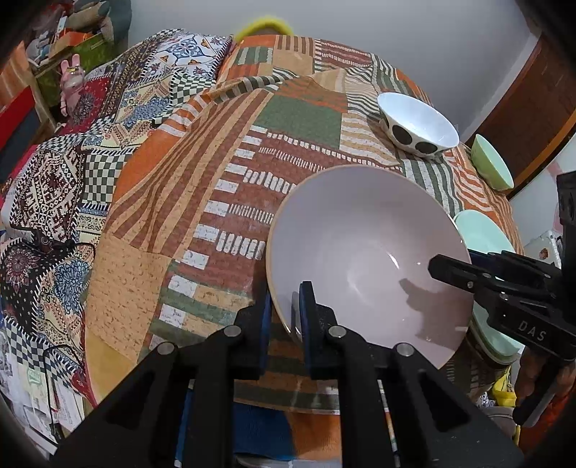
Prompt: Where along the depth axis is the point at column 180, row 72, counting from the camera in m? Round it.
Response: 0.35 metres

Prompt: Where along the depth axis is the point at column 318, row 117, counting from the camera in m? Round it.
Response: 0.28 metres

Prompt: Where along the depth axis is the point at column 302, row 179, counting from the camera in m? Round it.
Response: 0.21 metres

